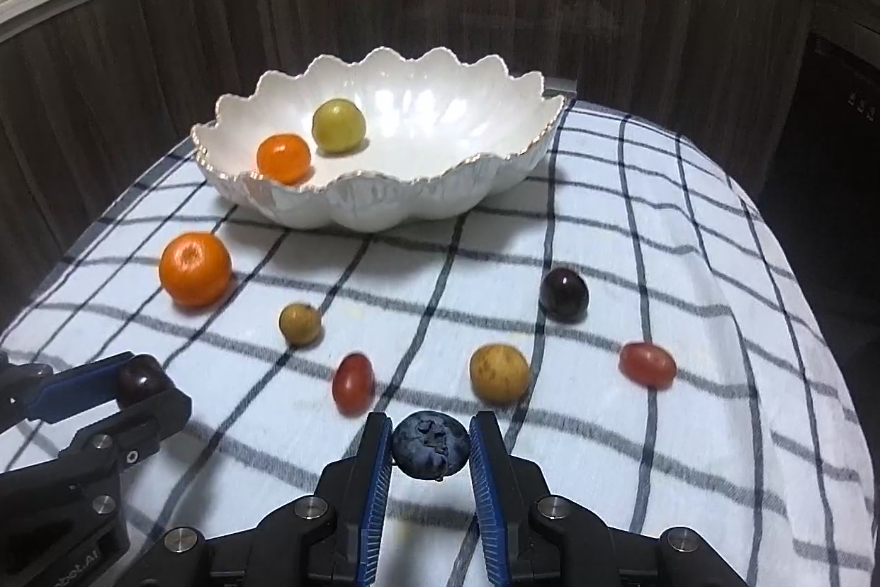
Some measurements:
Query: From the camera, which is not to the right of the other, the dark fruit located at (563, 296) or the blueberry located at (429, 440)?
Result: the blueberry
Query: Would moving the gripper rightward in the image take it from the blueberry located at (429, 440) toward the dark fruit located at (563, 296)?
Result: yes
